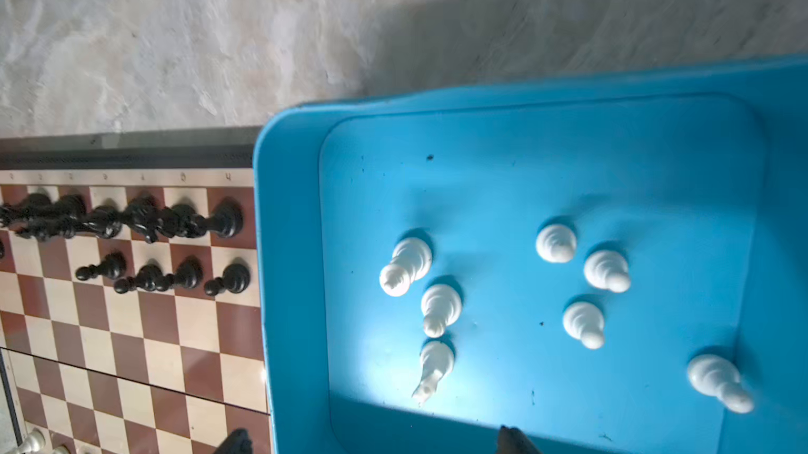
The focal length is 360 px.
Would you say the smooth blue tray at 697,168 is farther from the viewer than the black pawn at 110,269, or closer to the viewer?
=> closer
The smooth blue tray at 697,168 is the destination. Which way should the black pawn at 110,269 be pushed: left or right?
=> right
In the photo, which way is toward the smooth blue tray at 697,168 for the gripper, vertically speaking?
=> up
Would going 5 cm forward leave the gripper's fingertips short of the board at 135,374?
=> yep
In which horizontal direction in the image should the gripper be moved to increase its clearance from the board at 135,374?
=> right
